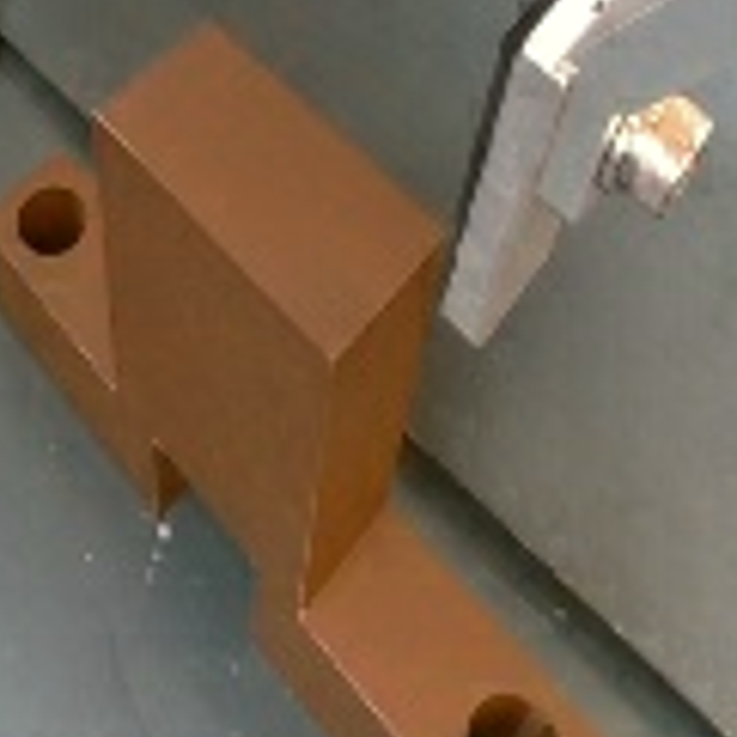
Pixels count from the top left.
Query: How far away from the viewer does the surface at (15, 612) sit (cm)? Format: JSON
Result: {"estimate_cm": 23.0}
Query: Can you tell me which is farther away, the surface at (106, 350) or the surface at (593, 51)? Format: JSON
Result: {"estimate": "surface at (106, 350)"}
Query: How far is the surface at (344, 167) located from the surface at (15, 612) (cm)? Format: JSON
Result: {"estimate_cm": 12.5}
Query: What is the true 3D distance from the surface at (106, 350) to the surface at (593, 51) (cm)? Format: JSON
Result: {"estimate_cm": 15.5}
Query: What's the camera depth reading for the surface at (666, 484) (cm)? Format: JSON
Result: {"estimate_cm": 23.7}
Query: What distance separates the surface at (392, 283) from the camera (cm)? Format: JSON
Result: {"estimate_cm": 16.0}
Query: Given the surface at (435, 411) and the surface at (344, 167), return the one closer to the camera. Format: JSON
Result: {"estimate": "surface at (344, 167)"}
